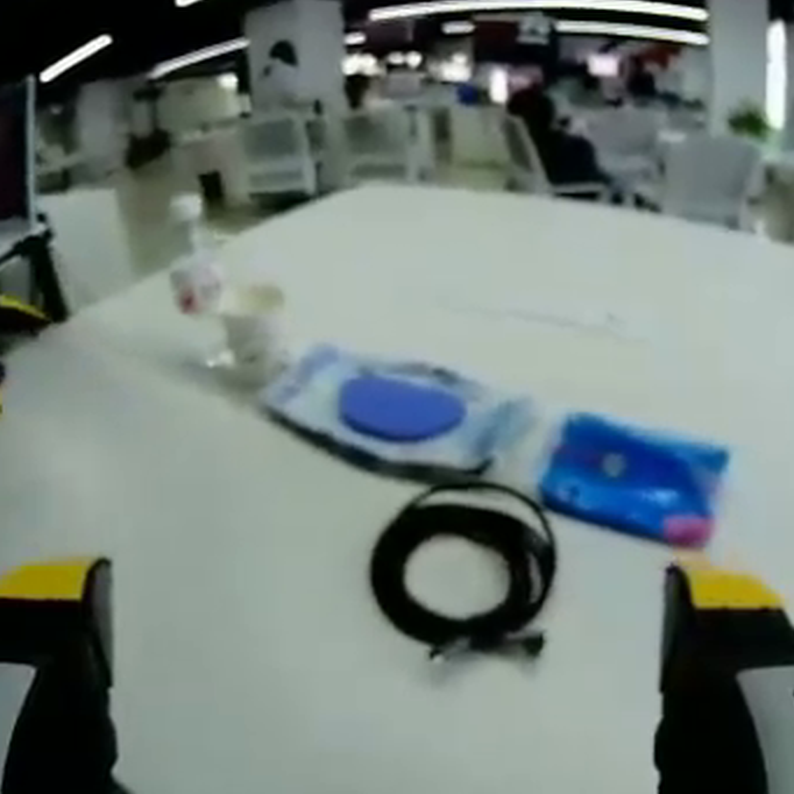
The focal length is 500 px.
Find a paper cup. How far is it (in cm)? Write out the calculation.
Location: (250, 308)
Opposite edges: (249, 284), (253, 380)
Apparent size = √((253 - 249)² + (380 - 284)²) = 96 px
True size ≈ 9.5 cm
Depth = focal length × true size / apparent size = 500 × 9.5 / 96 = 49.5 cm
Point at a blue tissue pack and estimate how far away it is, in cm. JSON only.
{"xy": [618, 476], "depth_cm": 31.5}
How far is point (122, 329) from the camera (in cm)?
61.0
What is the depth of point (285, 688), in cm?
21.5
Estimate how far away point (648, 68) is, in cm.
424.5
